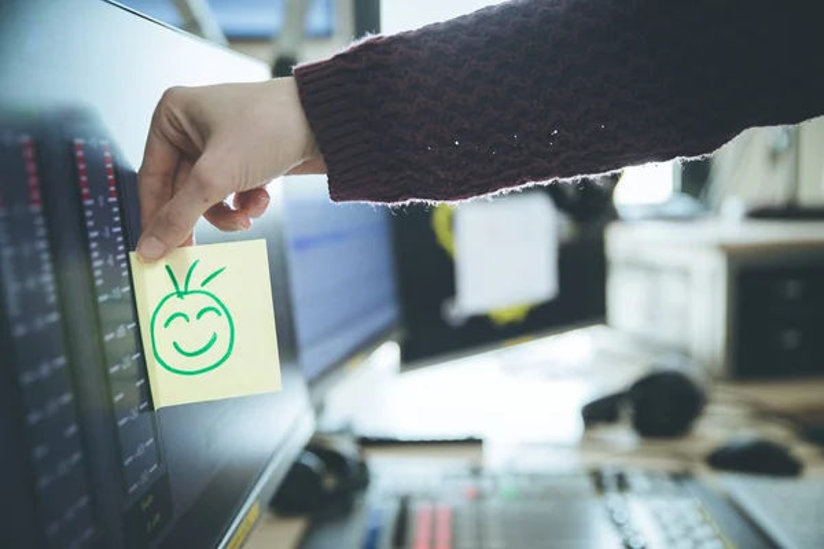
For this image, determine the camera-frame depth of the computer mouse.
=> approx. 109.8 cm
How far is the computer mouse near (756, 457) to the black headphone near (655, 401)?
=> approx. 15.0 cm
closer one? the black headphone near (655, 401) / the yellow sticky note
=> the yellow sticky note
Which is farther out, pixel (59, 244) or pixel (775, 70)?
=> pixel (775, 70)
